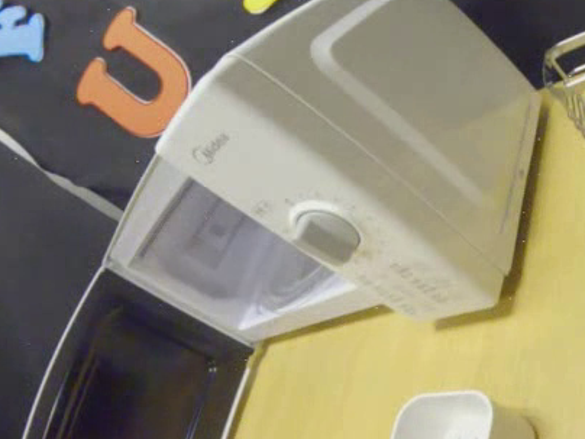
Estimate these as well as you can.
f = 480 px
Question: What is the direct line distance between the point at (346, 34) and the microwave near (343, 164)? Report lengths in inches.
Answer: 4.5

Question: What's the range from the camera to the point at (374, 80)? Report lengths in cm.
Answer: 27.8

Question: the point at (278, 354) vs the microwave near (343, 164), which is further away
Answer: point at (278, 354)

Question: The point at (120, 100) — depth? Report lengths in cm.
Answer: 90.2

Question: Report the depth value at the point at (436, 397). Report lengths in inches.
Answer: 8.9

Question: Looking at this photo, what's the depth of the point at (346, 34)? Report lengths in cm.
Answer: 28.4

